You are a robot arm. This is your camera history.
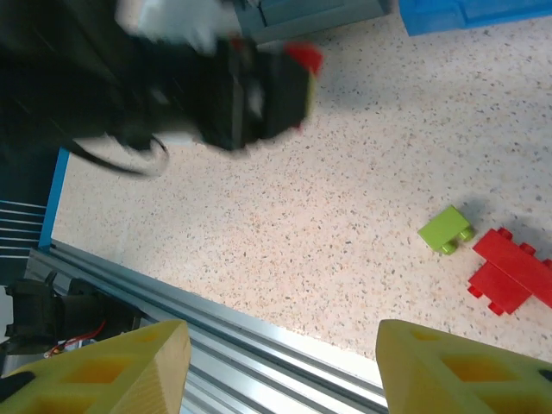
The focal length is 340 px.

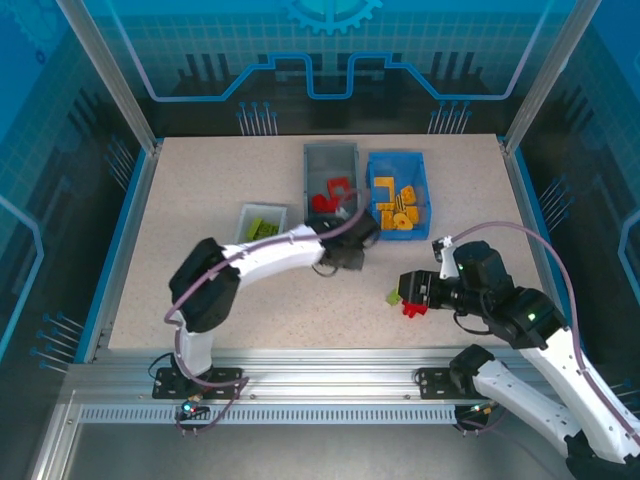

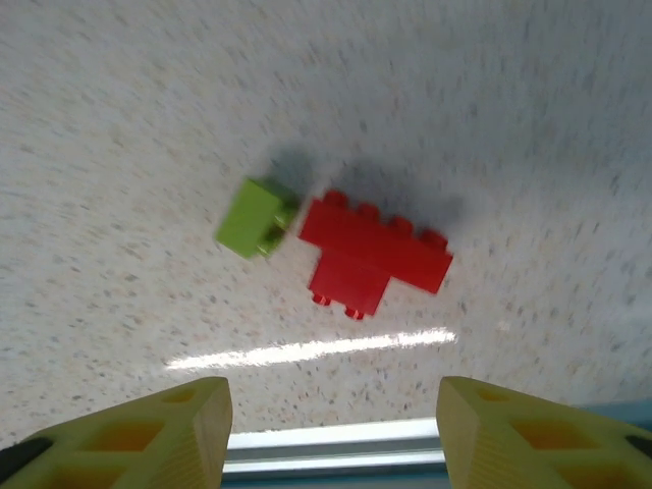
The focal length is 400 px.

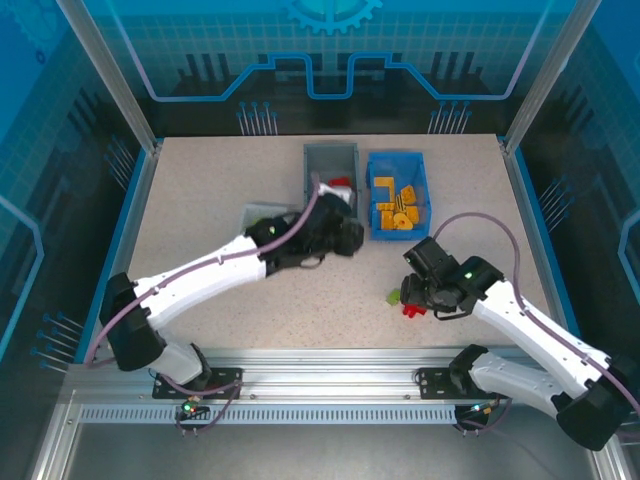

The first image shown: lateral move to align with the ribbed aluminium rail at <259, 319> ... left 0.022 metres
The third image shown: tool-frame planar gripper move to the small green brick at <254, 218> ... left 0.033 metres and up 0.008 metres
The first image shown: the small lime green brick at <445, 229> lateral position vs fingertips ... right 0.120 metres
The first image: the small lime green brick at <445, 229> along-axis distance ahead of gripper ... 0.144 metres
